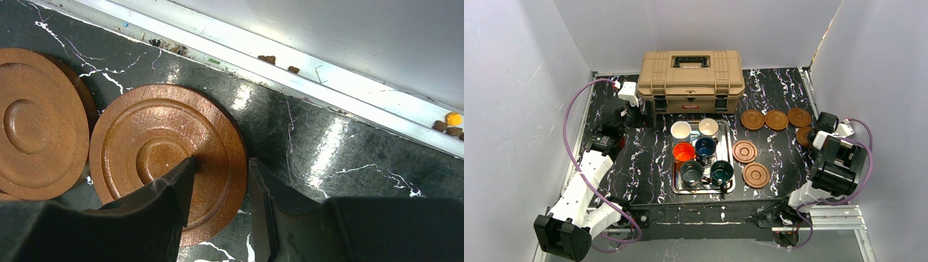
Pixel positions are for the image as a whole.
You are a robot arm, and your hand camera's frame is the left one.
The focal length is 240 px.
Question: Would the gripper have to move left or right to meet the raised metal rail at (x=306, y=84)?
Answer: right

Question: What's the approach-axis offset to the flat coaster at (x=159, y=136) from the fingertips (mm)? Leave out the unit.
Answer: 13

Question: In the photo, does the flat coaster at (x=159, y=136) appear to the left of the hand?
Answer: yes

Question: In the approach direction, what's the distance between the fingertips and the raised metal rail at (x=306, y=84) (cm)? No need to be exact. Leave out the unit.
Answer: 4

